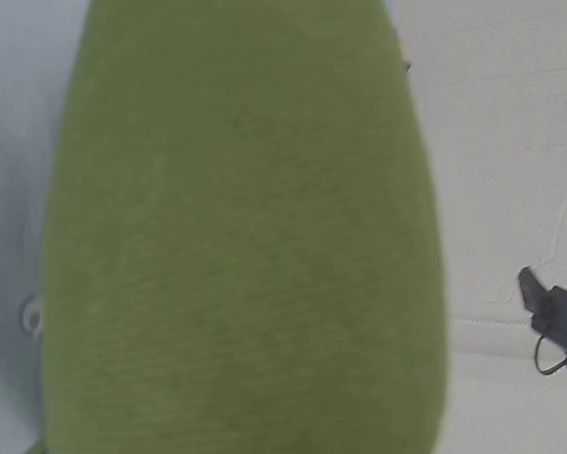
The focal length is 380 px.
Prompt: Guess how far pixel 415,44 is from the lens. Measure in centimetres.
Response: Looks like 93.5 cm.

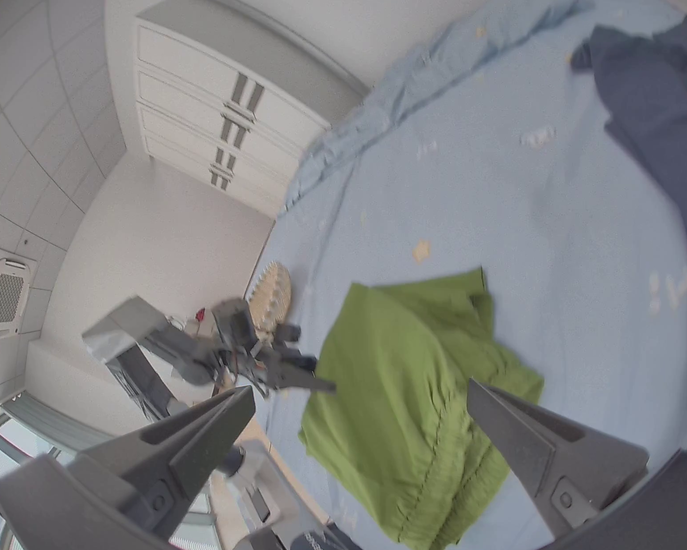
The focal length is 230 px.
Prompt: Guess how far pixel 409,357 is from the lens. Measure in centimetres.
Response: Looks like 22.6 cm.

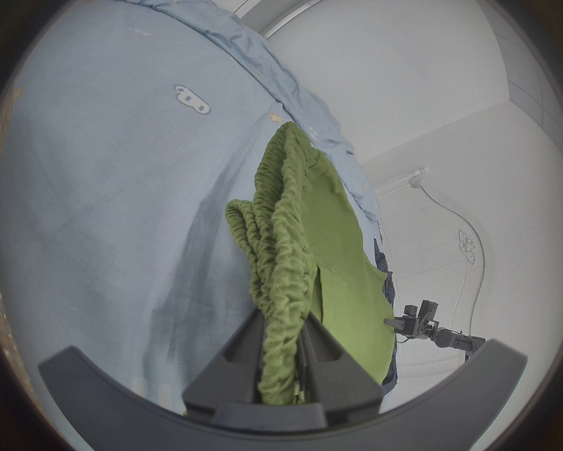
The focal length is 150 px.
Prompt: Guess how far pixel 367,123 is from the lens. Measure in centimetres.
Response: Looks like 118.1 cm.

